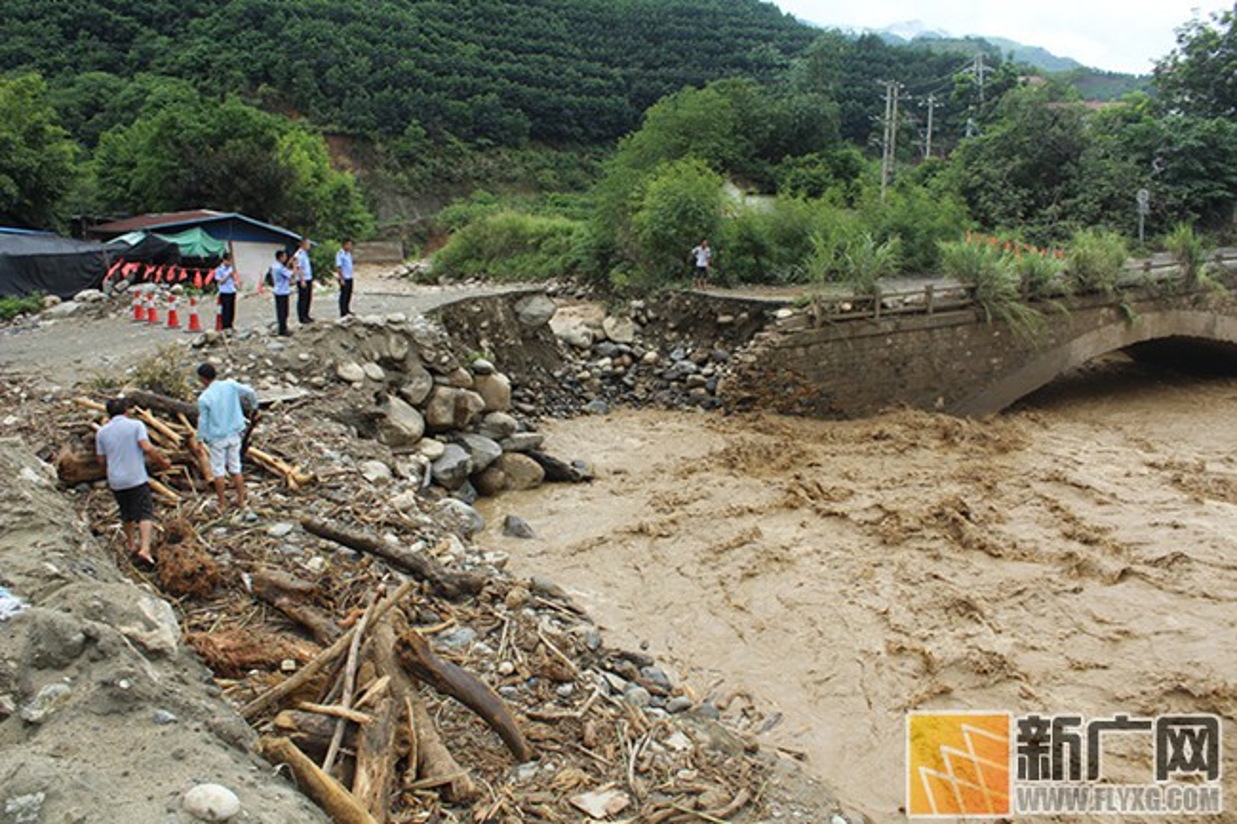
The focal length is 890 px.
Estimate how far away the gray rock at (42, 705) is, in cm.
362.7
